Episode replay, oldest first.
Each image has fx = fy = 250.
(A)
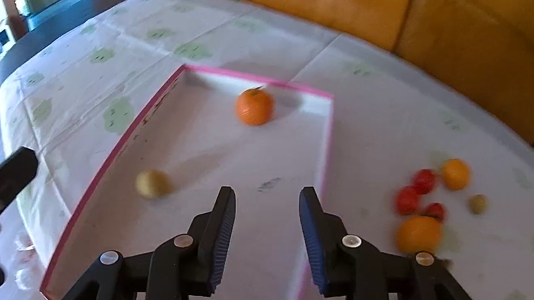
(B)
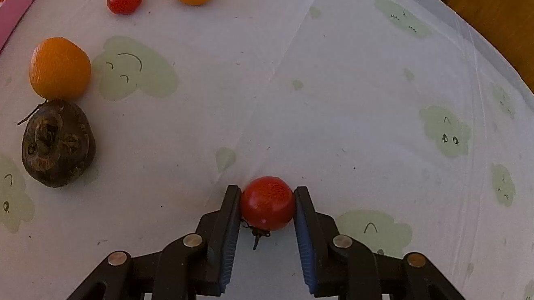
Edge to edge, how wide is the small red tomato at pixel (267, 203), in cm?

About 2.6 cm

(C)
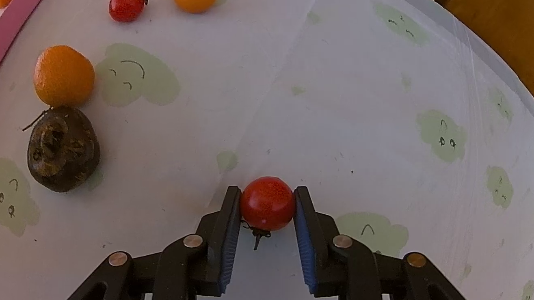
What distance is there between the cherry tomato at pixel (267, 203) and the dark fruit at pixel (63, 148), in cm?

About 10.4 cm

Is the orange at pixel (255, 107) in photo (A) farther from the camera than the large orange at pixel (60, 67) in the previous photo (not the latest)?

Yes

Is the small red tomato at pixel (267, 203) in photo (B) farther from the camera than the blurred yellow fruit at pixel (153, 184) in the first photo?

No

